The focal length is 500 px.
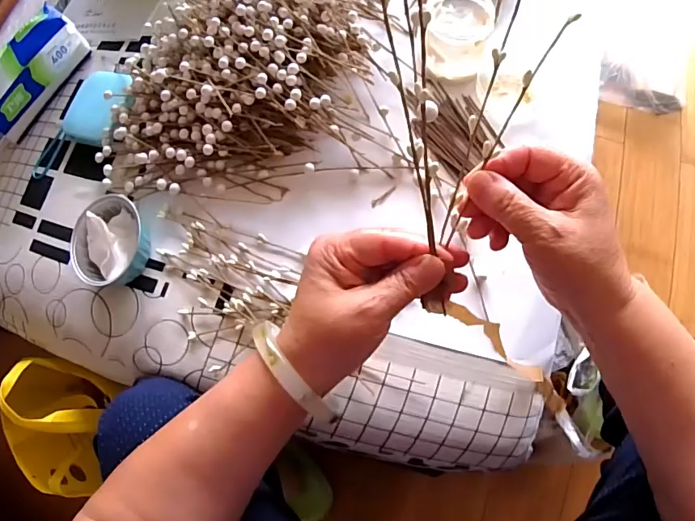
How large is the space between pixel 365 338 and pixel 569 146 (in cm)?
28.8

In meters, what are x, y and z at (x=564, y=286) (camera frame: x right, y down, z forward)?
(0.122, 0.015, 0.261)

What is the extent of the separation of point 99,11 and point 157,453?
0.56 metres

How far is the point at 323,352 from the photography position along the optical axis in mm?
280

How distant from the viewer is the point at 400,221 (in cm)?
42.3

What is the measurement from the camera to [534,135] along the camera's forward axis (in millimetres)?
433

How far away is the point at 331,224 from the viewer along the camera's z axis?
16.89 inches

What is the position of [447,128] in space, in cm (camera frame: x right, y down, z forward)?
(9.0, -12.2, 44.1)

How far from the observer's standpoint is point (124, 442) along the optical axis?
33.4cm

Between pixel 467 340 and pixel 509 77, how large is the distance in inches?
10.35

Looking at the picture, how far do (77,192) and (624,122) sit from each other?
3.058 feet

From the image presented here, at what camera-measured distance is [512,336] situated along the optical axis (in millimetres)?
394

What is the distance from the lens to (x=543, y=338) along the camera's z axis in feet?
1.30

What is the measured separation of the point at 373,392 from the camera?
1.260 ft

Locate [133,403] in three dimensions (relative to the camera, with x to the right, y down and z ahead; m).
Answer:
(-0.173, 0.110, 0.356)

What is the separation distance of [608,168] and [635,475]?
0.67 m

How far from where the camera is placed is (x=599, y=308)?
0.26 m
